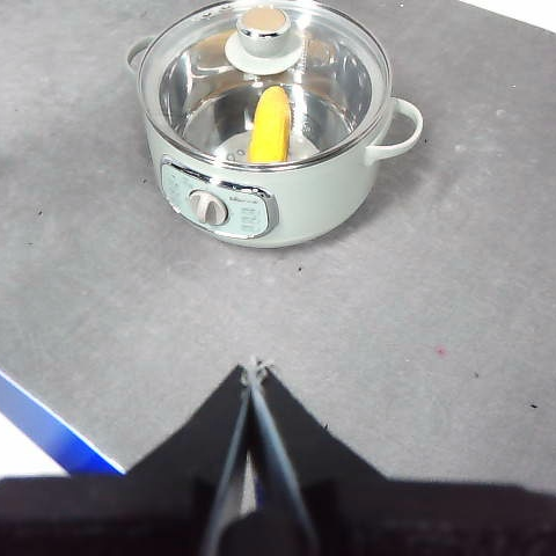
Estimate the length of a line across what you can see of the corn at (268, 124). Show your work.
Actual size ≈ 4.0 cm
Opposite edges: (252, 123), (289, 126)
Size in the image = sqrt((289 - 252)^2 + (126 - 123)^2) = 37 px
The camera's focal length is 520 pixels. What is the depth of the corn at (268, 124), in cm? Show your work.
Distance from the camera = focal length * actual size / size in the image = 520 * 4.0 / 37 = 56.2 cm
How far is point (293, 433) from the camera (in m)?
0.093
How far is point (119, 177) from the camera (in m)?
0.610
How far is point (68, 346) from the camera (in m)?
0.504
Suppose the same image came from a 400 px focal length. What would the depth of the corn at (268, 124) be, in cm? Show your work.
Distance from the camera = focal length * actual size / size in the image = 400 * 4.0 / 37 = 43.2 cm
